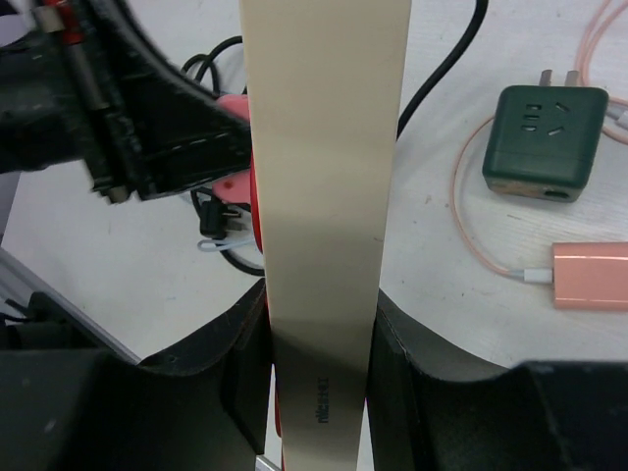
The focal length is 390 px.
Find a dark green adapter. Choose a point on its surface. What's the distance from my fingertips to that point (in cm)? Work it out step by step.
Where the fingertips would meet: pixel (318, 288), depth ≈ 14.9 cm
Dark green adapter: pixel (546, 131), depth ≈ 21.8 cm
Forward = object depth - fingertip depth = 21.8 - 14.9 = 6.9 cm
Right of the fingertips ≈ 12.9 cm
Down from the fingertips ≈ -8.0 cm
Total distance = √(forward² + right² + down²) = √(6.9² + 12.9² + (-8.0)²) = 16.7 cm
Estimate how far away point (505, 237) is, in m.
0.28
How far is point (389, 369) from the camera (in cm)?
8.4
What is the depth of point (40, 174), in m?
0.58
